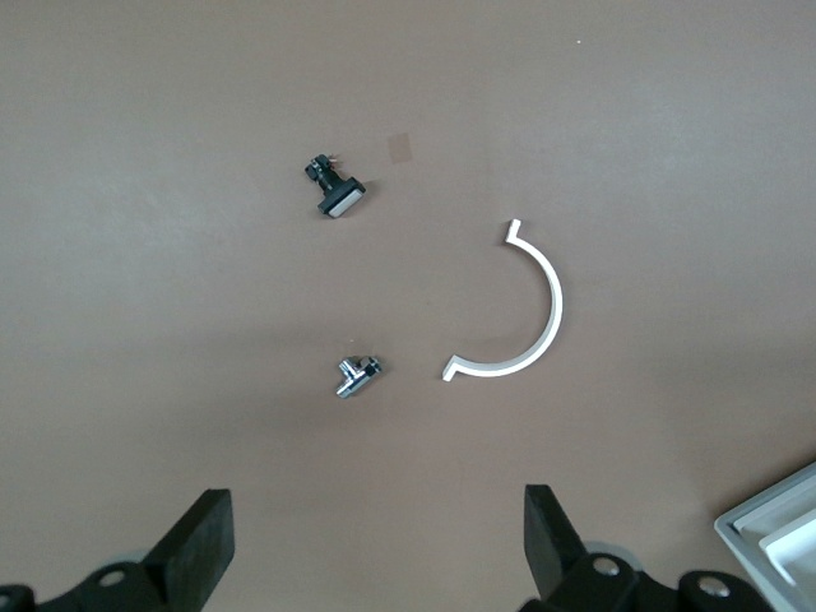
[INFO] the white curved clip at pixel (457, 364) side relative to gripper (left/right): right
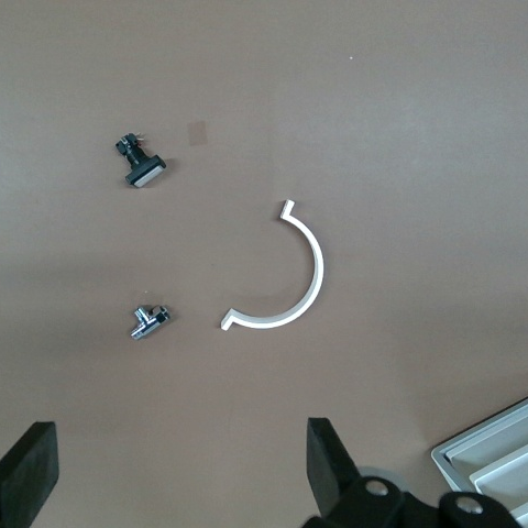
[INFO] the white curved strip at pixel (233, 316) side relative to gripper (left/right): right
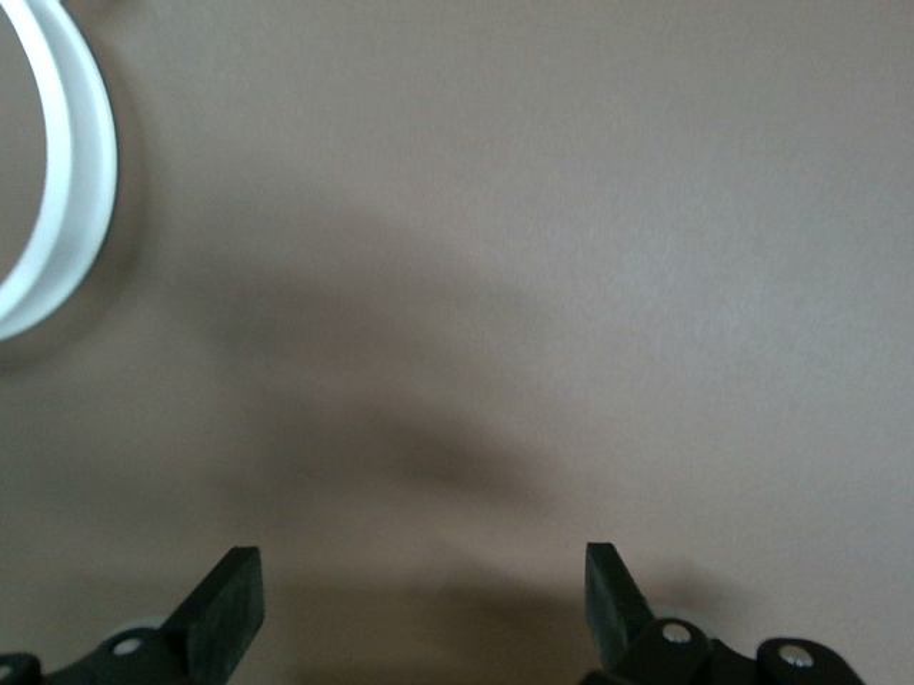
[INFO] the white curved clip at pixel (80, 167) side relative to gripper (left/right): left
